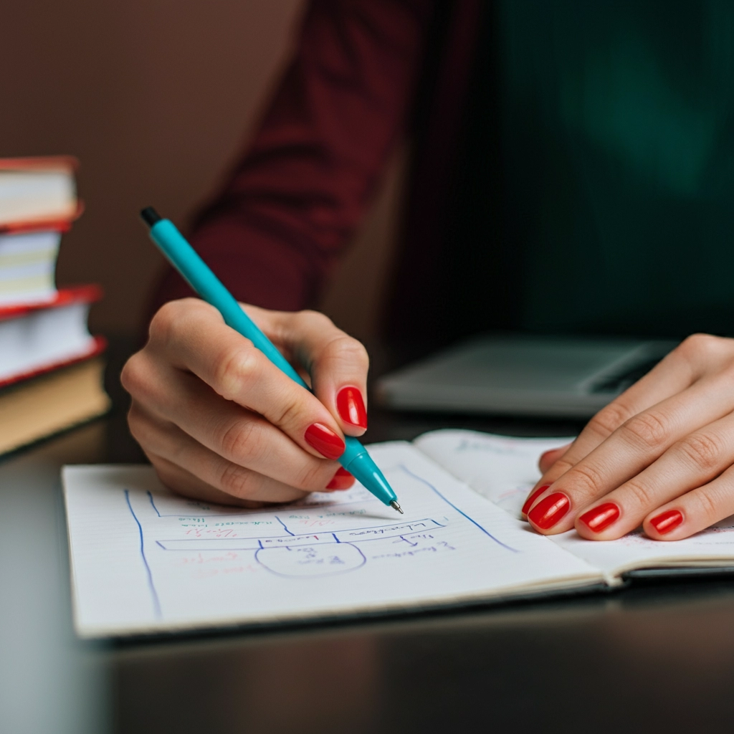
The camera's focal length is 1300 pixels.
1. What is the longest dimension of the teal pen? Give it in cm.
About 13.8 cm
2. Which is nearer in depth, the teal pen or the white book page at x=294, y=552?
The white book page
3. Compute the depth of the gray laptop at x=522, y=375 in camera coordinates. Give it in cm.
About 61.0 cm
